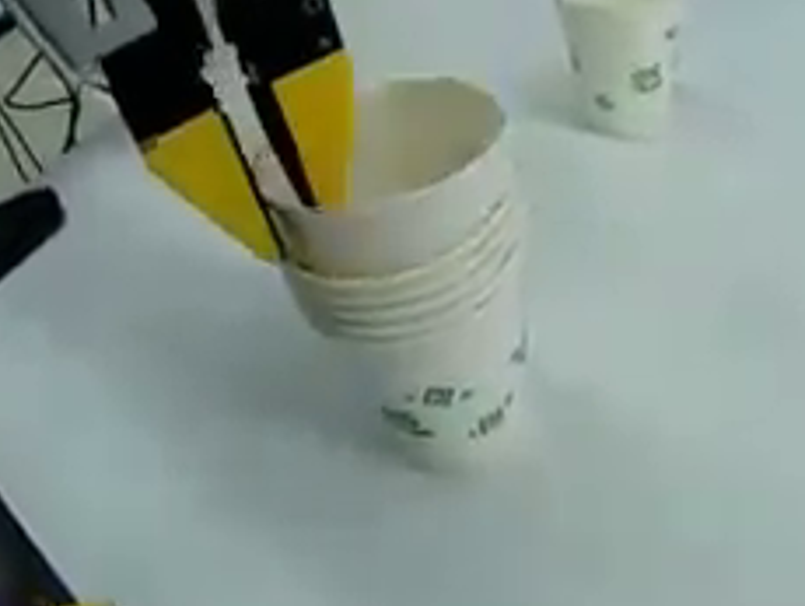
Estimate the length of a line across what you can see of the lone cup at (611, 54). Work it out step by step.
Actual size ≈ 5.6 cm
Edge pixels: (568, 54), (677, 54)
Size in the image = 677 - 568 = 109 px
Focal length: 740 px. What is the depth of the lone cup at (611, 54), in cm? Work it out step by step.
Depth = focal length · actual size / size in the image = 740 · 5.6 / 109 = 38.0 cm
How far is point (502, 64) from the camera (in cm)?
49.8
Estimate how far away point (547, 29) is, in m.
0.530
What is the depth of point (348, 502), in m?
0.258
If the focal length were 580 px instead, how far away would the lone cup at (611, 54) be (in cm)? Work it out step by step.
Depth = focal length · actual size / size in the image = 580 · 5.6 / 109 = 29.8 cm
